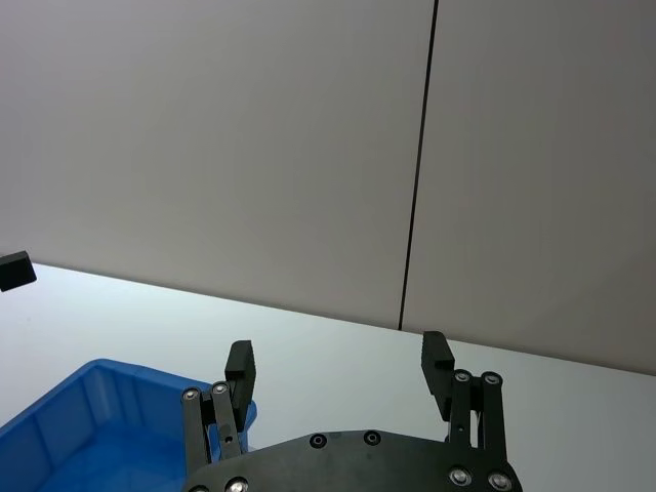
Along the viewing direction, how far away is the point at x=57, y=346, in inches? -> Approximately 20.4in
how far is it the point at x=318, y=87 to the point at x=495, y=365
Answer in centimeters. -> Approximately 40.4cm
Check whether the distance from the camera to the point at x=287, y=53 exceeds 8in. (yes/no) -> Yes
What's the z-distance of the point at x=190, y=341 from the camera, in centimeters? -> Approximately 53.3cm
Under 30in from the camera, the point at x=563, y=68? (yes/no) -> Yes
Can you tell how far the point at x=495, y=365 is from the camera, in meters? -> Approximately 0.500m
